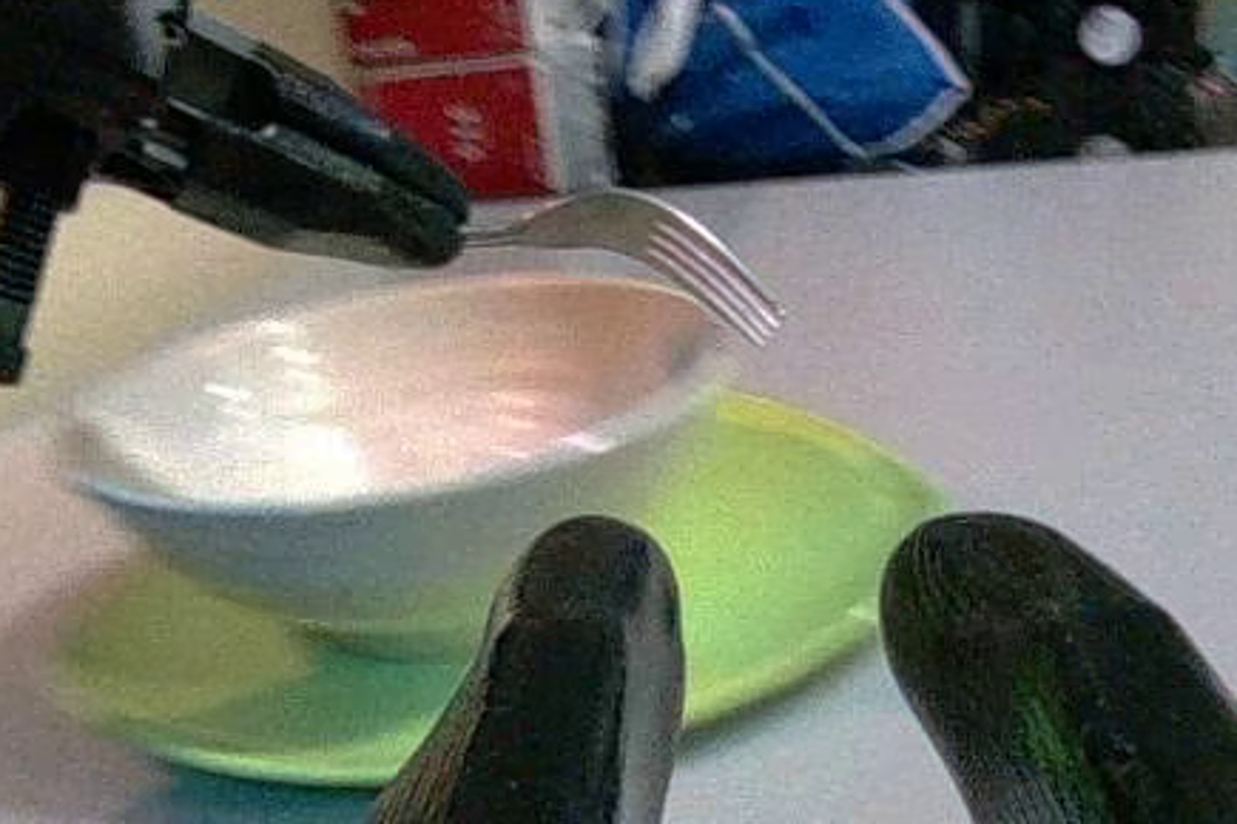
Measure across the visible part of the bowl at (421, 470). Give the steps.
Physical size ≈ 11.3 cm
Endpoints: (134, 532), (693, 413)
Size in the image = √((693 - 134)² + (532 - 413)²) = 572 px
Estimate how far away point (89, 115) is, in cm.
21.4
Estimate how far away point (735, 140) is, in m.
0.915
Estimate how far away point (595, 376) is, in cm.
33.1
